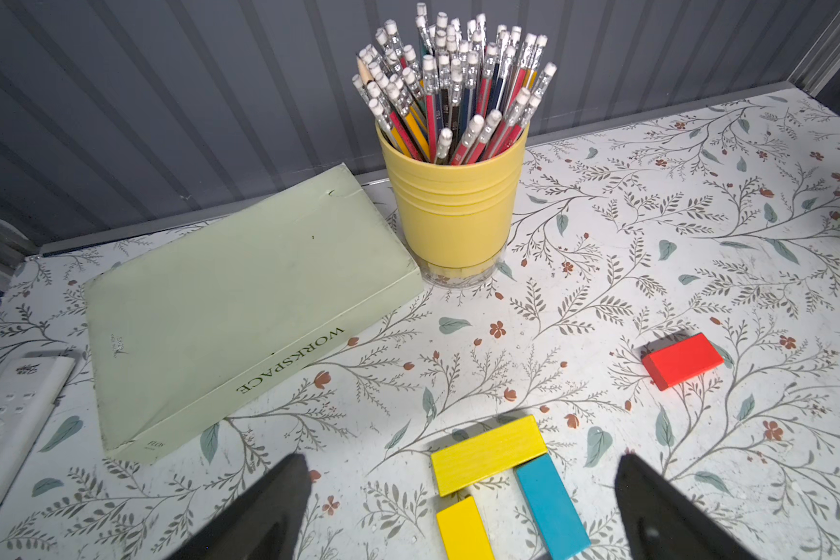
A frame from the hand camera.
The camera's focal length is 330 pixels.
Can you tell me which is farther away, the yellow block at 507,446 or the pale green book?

the pale green book

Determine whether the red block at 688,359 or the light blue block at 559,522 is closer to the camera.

the light blue block

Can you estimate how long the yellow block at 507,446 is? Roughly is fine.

9 centimeters

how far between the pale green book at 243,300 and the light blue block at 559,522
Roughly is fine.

32 centimeters

